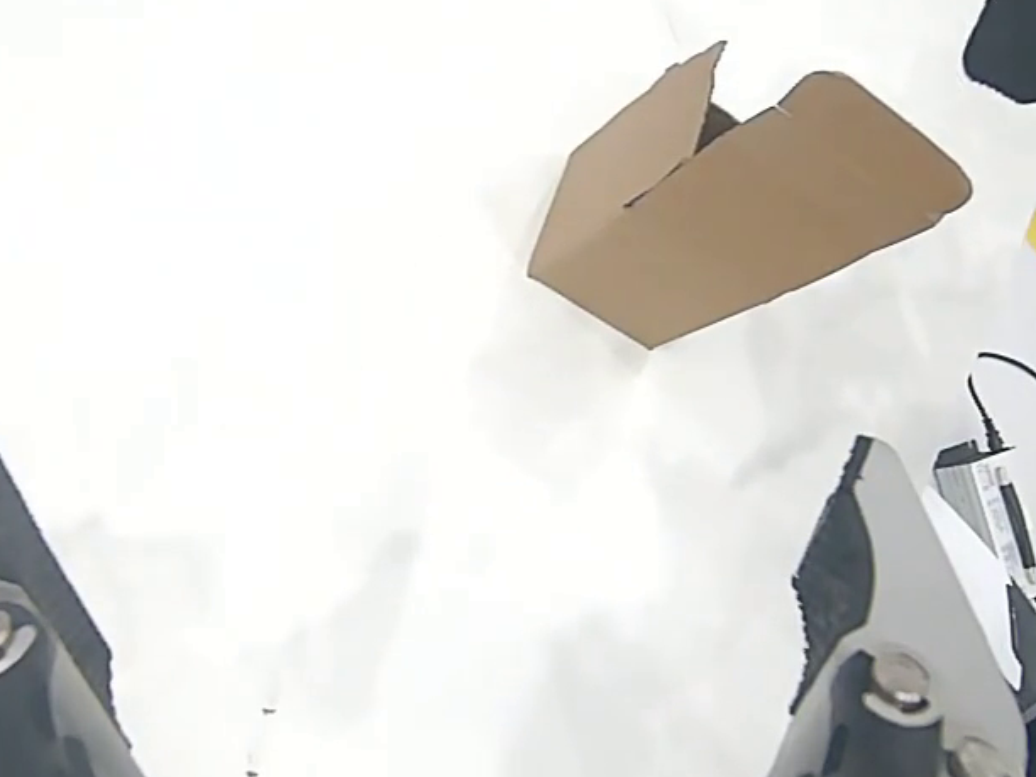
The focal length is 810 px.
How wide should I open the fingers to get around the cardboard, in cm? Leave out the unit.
11

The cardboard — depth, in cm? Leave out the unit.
33

